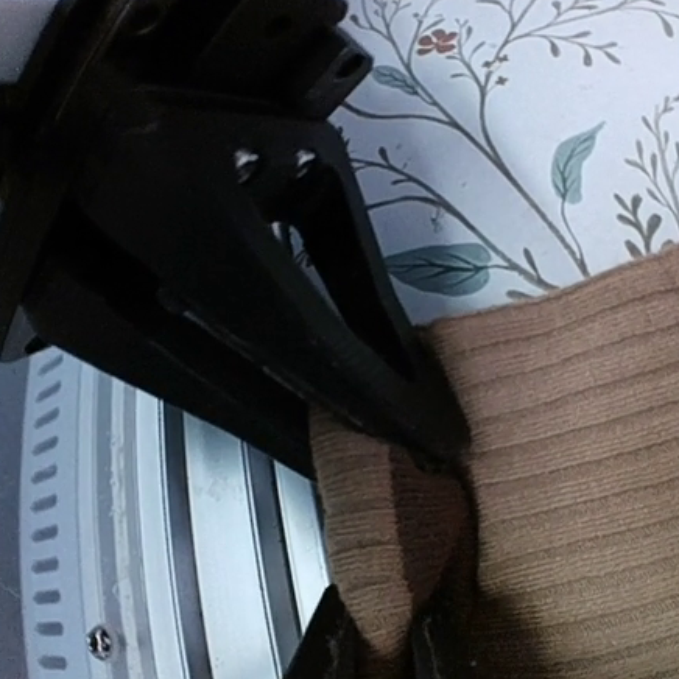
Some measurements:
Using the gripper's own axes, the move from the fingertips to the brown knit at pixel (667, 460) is 5.3cm to the right, 2.8cm up and 0.6cm forward.
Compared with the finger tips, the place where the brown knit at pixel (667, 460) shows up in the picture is higher.
